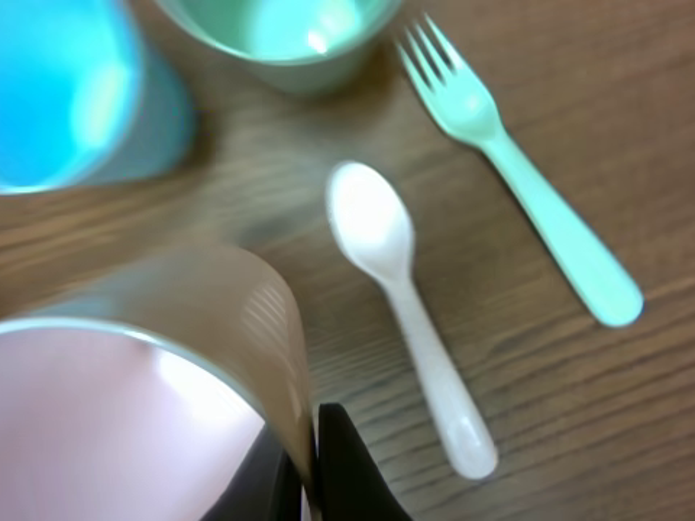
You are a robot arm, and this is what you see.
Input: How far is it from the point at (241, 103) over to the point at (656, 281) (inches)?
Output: roughly 8.2 inches
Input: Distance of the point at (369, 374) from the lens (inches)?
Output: roughly 9.1 inches
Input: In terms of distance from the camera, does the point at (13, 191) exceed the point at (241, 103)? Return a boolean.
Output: false
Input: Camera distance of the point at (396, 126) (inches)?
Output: roughly 8.6 inches
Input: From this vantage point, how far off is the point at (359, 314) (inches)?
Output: roughly 8.9 inches
